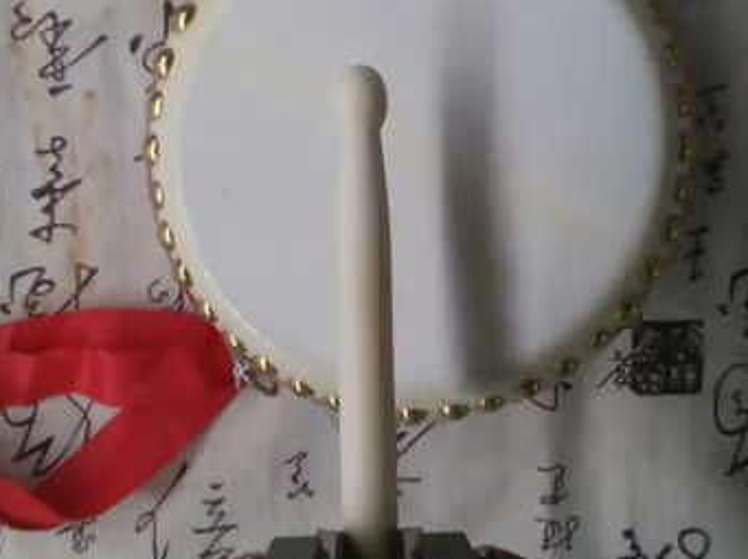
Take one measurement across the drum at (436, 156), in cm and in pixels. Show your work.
Actual span ≈ 16.3 cm
Endpoints: (145, 156), (692, 156)
Span in pixels = 692 - 145 = 547 px
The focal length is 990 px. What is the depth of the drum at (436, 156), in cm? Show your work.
Distance from the camera = focal length * actual span / span in pixels = 990 * 16.3 / 547 = 29.5 cm
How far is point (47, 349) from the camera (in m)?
0.411
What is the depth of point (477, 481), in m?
0.415
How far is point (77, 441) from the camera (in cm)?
42.7
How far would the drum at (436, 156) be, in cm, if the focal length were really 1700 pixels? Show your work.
Distance from the camera = focal length * actual span / span in pixels = 1700 * 16.3 / 547 = 50.7 cm
